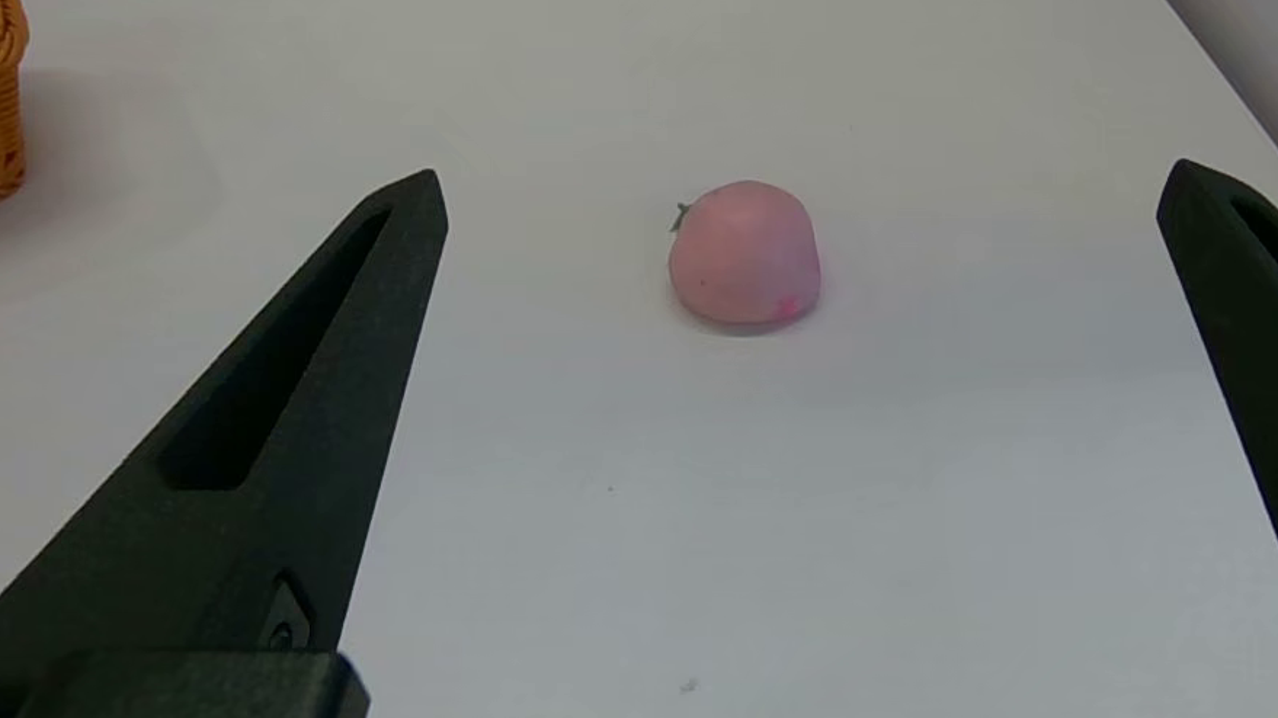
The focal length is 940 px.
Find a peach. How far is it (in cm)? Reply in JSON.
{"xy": [743, 256], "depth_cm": 34.0}
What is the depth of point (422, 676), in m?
0.261
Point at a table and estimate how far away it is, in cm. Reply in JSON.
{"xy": [656, 69], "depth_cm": 53.0}
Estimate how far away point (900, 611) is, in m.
0.273
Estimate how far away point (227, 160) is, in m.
0.464
